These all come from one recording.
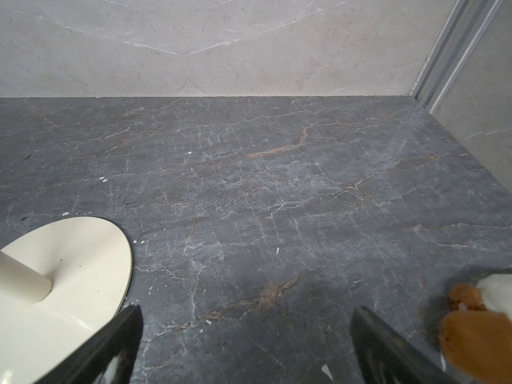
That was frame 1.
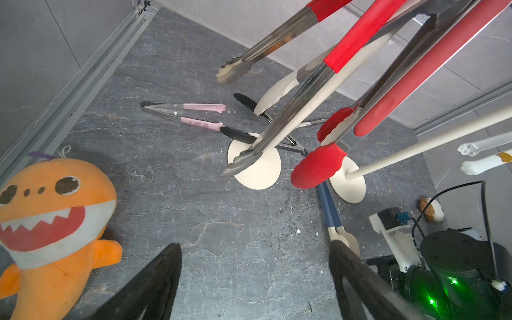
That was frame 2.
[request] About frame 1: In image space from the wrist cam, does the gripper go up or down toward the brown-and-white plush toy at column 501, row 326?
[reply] Down in the wrist-cam view.
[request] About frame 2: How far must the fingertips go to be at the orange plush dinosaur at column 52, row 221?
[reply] About 0.259 m.
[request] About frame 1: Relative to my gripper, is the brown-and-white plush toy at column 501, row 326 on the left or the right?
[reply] Should be right.
